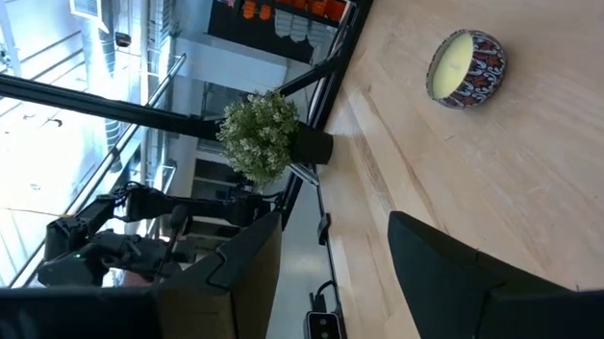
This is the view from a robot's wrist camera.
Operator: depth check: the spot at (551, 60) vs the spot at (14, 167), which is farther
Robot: spot at (14, 167)
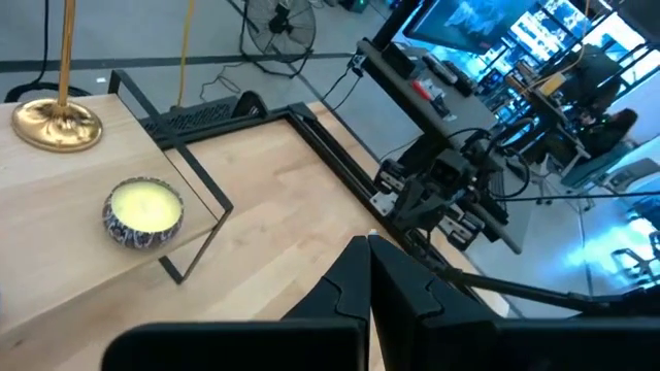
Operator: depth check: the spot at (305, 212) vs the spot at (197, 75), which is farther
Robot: spot at (197, 75)
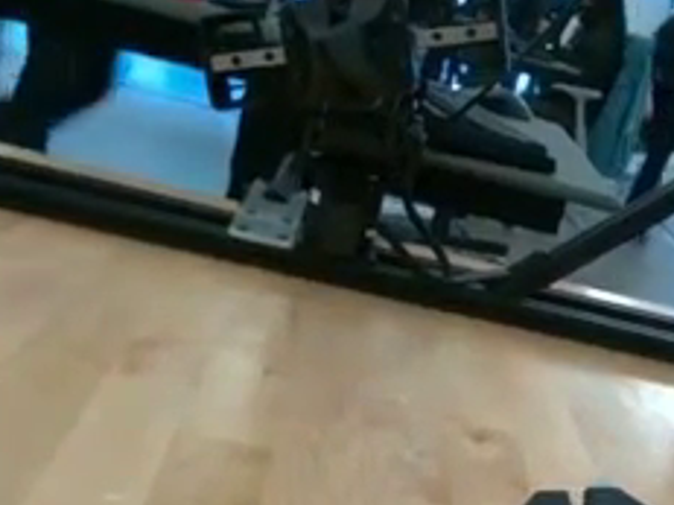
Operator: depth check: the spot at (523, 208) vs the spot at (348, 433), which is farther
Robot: spot at (523, 208)
